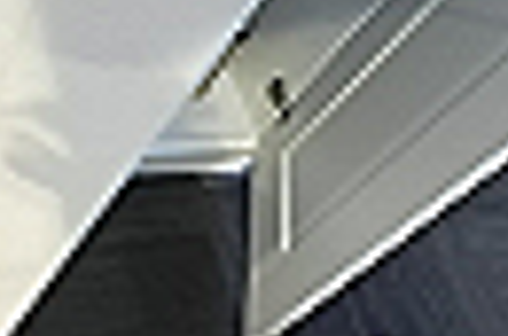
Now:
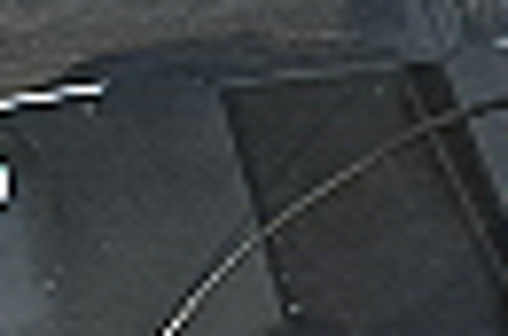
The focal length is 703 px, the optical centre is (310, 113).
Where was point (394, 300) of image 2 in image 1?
out of view
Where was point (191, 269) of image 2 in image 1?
out of view
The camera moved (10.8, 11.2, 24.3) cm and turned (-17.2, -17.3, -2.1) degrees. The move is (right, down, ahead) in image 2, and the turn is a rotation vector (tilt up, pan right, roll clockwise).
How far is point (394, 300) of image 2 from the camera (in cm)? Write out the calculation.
Same point in image 1: out of view, so can't triangulate
Estimated depth ≈ 50.2 cm
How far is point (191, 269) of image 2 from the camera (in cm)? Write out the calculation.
Same point in image 1: out of view, so can't triangulate
Estimated depth ≈ 44.0 cm
